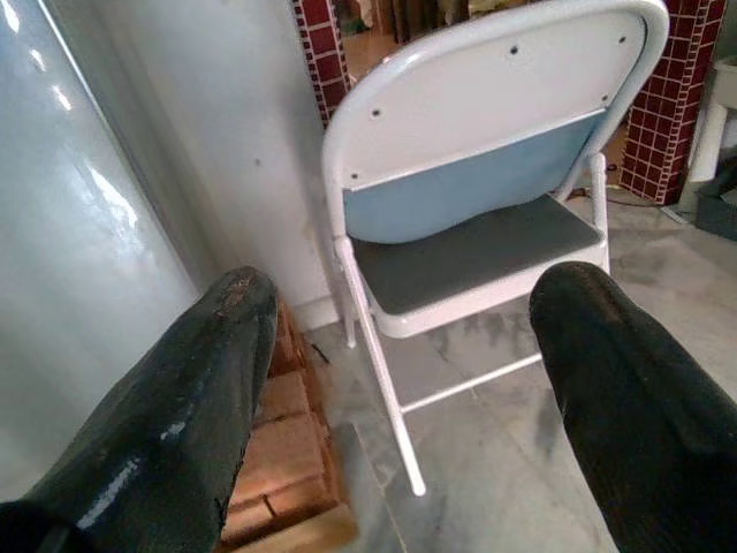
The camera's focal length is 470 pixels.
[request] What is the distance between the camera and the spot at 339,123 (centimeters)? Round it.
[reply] 48 cm
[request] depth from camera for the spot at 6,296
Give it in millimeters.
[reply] 539 mm
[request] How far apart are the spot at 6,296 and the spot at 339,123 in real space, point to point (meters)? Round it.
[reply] 0.44 m
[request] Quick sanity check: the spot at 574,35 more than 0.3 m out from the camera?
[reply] yes
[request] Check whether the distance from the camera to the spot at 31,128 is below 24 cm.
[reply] no
